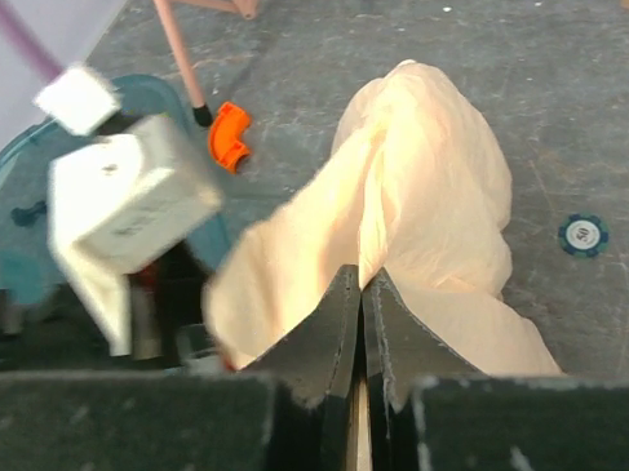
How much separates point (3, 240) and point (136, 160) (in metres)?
0.569

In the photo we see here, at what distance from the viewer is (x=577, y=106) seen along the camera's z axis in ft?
1.647

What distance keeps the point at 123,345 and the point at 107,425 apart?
182 mm

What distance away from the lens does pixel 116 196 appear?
0.176m

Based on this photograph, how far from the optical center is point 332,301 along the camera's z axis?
115 millimetres

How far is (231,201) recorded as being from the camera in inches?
23.91

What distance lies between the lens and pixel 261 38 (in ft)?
2.250

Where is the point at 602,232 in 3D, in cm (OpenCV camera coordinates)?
(24.5, -0.2, 45.2)

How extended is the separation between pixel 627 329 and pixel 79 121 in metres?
0.411

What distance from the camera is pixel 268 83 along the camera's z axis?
2.145 feet

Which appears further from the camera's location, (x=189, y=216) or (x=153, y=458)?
(x=189, y=216)

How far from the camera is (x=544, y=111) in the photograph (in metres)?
0.513

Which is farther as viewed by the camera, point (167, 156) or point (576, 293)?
point (576, 293)

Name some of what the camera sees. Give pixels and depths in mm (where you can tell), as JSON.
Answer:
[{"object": "blue chip", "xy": [584, 234], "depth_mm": 457}, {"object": "bag", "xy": [430, 177]}]

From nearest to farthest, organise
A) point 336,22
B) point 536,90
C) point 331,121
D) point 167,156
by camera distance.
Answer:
point 167,156, point 536,90, point 331,121, point 336,22

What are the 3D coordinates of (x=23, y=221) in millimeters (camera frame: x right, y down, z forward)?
(-343, -18, 695)

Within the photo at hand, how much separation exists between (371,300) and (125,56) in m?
0.744

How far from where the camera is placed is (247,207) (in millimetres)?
597
